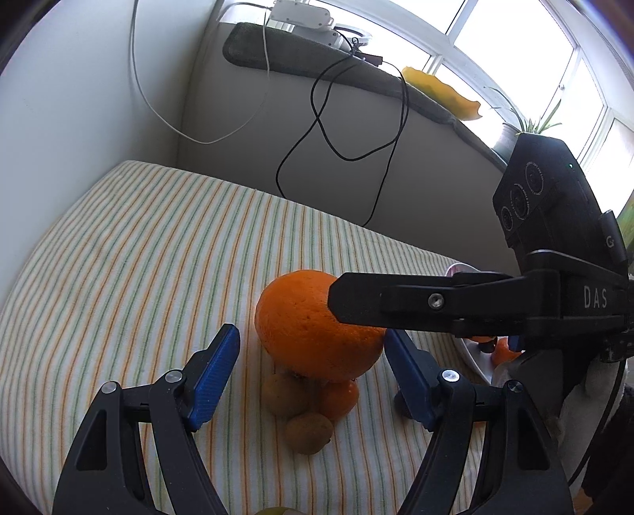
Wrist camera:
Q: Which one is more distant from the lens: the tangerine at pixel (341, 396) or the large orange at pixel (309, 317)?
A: The tangerine is farther.
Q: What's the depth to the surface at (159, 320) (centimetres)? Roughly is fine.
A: It's roughly 13 cm from the lens.
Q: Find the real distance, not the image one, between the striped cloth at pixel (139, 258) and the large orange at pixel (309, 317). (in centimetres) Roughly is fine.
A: approx 14 cm
